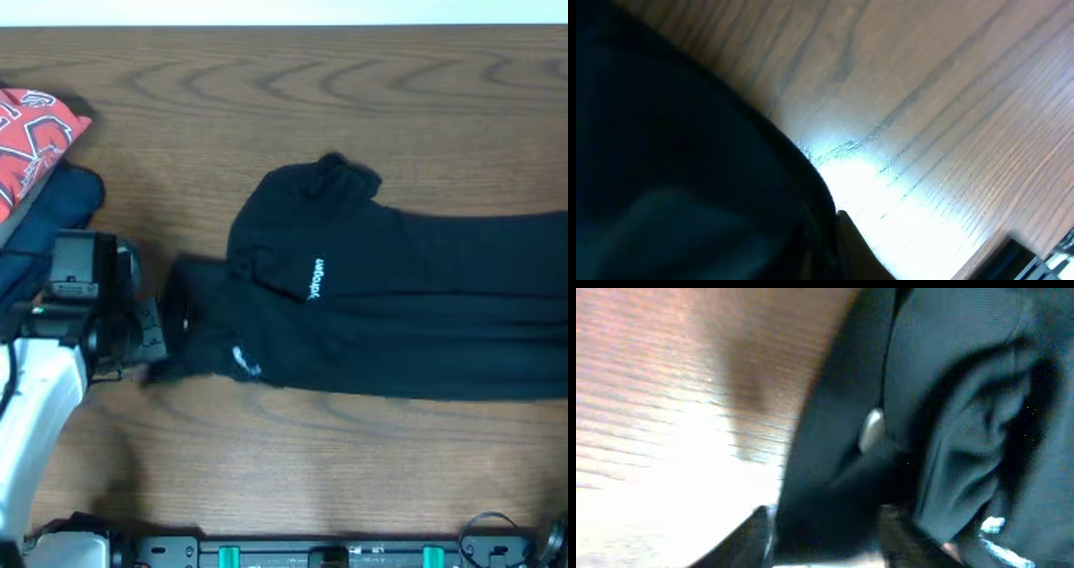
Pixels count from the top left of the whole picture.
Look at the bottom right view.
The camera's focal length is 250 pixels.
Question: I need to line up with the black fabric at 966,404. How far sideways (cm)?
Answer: 8.7 centimeters right, approximately.

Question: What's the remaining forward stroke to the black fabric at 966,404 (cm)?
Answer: 7.5 centimeters from the fingertips.

